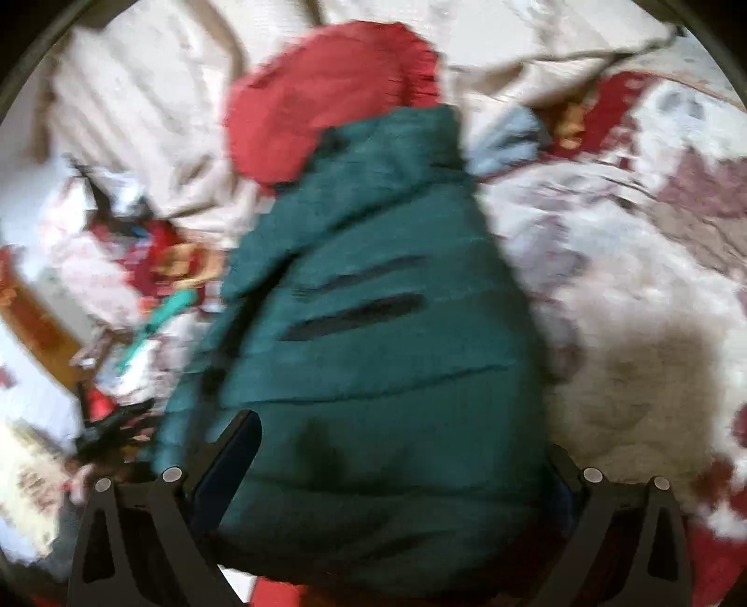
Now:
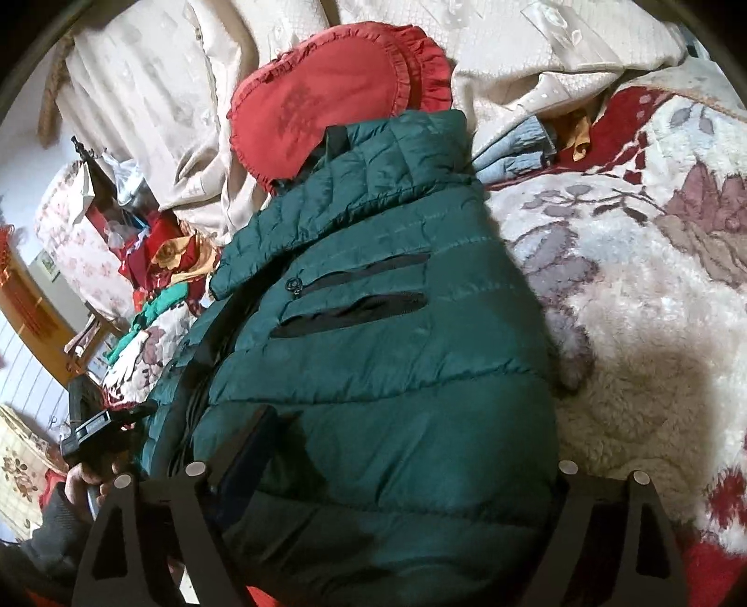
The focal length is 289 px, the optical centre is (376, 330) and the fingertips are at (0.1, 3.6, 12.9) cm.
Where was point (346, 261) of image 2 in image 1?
[350, 264]
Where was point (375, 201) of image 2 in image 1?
[373, 202]
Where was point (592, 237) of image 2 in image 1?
[582, 230]
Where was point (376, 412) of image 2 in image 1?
[383, 408]
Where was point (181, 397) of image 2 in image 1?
[198, 403]
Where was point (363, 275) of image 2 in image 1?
[367, 278]
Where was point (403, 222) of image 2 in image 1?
[401, 223]
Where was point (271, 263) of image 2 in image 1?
[276, 268]
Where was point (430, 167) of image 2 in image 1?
[424, 165]
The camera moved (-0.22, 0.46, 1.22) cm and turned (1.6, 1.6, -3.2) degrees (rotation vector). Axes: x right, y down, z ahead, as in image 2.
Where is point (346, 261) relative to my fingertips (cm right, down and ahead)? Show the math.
Match in image 1: (350, 264)
Lens distortion: small
Corrected for the turn = (350, 264) rotated by (-1.6, -1.6, 3.2) degrees = (346, 271)
Shift in y = 271 - 261 = 10 px
Pixels from centre = 271 - 330 = -59 px
Depth = (focal length * move down - pixels from centre * move ahead) / shift = (289 * 0.46 - (-59) * 1.22) / 10 = (132.94 - (-71.98)) / 10 = 204.92 / 10 = 20.5 cm
Right of the camera = (x - centre x) * depth / focal length = (346 - 376) * 20.5 / 289 = -2.1 cm
Down from the camera = (y - centre y) * depth / focal length = (261 - 330) * 20.5 / 289 = -4.9 cm
Offset = (right, down, depth) - fingertips = (-2.1, -4.9, 20.5) - (0.1, 3.6, 12.9) = (-2.2, -8.5, 7.6) cm
Between the fingers? no
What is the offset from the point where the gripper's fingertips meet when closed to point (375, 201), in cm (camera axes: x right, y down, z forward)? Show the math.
Match in image 1: (373, 202)
Lens distortion: small
Corrected for the turn = (373, 202) rotated by (-1.6, -1.6, 3.2) degrees = (372, 211)
Shift in y = 211 - 201 = 10 px
Pixels from centre = 211 - 330 = -119 px
Depth = (focal length * move down - pixels from centre * move ahead) / shift = (289 * 0.46 - (-119) * 1.22) / 10 = (132.94 - (-145.18)) / 10 = 278.12 / 10 = 27.8 cm
Right of the camera: about -0.1 cm
Down from the camera: about -13.4 cm
Offset = (right, down, depth) - fingertips = (-0.1, -13.4, 27.8) - (0.1, 3.6, 12.9) = (-0.2, -17.0, 14.9) cm
Between the fingers? no
